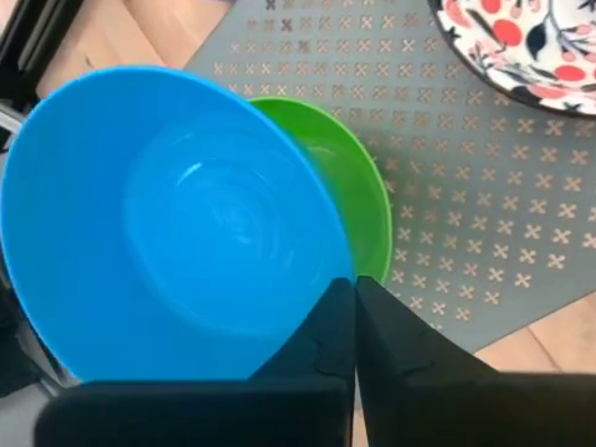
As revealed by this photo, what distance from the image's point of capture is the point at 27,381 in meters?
2.16

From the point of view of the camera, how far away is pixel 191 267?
0.541ft

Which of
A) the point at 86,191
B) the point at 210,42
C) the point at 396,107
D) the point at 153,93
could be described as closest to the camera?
the point at 153,93

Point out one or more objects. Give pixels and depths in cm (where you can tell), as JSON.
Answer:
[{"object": "green bowl", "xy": [348, 200]}, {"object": "floral bowl", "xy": [590, 51], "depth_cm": 14.6}]

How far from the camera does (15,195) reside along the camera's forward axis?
136 millimetres

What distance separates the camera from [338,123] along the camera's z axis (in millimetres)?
164

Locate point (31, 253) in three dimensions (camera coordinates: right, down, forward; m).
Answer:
(-0.092, 0.011, 0.143)

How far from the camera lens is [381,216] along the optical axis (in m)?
0.17

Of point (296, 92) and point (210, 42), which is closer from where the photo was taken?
point (296, 92)

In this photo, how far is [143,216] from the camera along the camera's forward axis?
0.16 m

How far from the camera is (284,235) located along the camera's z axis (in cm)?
14.6

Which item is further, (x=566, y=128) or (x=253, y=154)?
(x=566, y=128)

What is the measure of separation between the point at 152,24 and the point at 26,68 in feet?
0.74

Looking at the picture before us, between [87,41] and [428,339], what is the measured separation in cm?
58.6

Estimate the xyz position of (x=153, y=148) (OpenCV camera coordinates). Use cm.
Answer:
(-5.3, -2.8, 15.0)

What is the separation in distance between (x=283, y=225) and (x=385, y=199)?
0.147 feet

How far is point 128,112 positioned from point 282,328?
92 mm

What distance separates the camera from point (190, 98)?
12.7 cm
